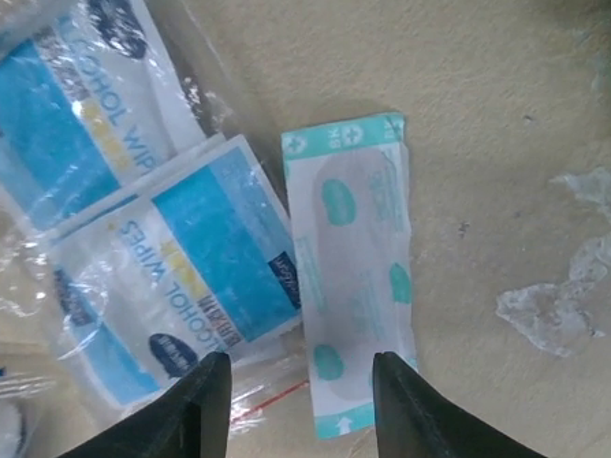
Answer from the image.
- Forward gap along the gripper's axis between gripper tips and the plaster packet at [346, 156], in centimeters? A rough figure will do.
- 3 cm
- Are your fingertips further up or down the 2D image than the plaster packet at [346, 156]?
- down
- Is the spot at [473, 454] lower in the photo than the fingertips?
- yes
